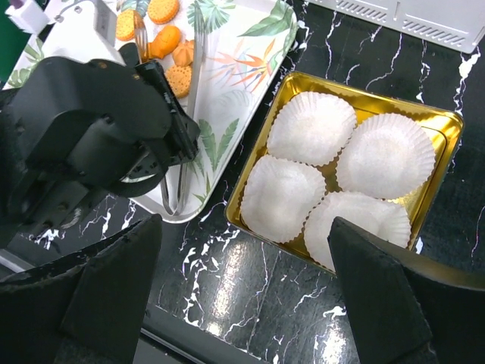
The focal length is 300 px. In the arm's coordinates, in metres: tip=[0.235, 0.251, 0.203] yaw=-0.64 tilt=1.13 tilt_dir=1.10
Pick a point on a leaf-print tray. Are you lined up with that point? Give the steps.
Leaf-print tray: pixel (251, 33)
Where the gripper would land, going straight down: (302, 238)
Error right in the image ≈ -0.050 m
Error up in the image ≈ 0.262 m
Image right, in the arm's axes = (cos(yaw), sin(yaw)) = (cos(-0.64), sin(-0.64)) = (0.802, -0.597)
Image up, in the arm's axes = (-sin(yaw), cos(yaw)) = (0.597, 0.802)
Move = error right × image right + error up × image up = -0.050 × (0.802, -0.597) + 0.262 × (0.597, 0.802) = (0.116, 0.240) m
New position = tip + move = (0.235, 0.251) + (0.116, 0.240) = (0.351, 0.491) m
Distance to move = √(0.116² + 0.240²) = 0.267 m
Lined up (within 0.02 m)? 0.267 ≥ 0.02, so no
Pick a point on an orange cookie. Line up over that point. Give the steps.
Orange cookie: pixel (162, 10)
Where the gripper would land, going straight down: (302, 238)
Error right in the image ≈ -0.176 m
Error up in the image ≈ 0.322 m
Image right, in the arm's axes = (cos(yaw), sin(yaw)) = (cos(-0.64), sin(-0.64)) = (0.802, -0.597)
Image up, in the arm's axes = (-sin(yaw), cos(yaw)) = (0.597, 0.802)
Move = error right × image right + error up × image up = -0.176 × (0.802, -0.597) + 0.322 × (0.597, 0.802) = (0.051, 0.363) m
New position = tip + move = (0.235, 0.251) + (0.051, 0.363) = (0.286, 0.614) m
Distance to move = √(0.051² + 0.363²) = 0.367 m
Lined up to begin with (within 0.02 m)? 0.367 ≥ 0.02, so no
